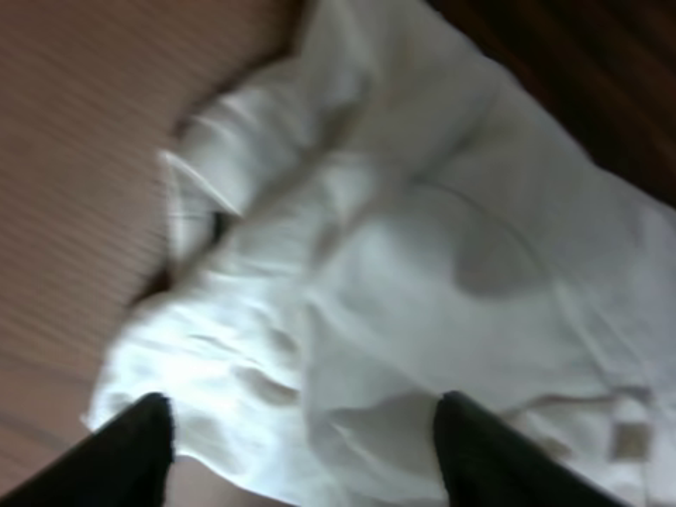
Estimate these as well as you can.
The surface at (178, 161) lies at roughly 14.5 cm from the camera.
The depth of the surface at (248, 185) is 13.2 cm.
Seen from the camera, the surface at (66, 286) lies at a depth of 17.1 cm.
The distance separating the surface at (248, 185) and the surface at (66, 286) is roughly 9.5 cm.
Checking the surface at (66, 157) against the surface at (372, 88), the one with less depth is the surface at (372, 88).
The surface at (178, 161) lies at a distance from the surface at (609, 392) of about 15.8 cm.
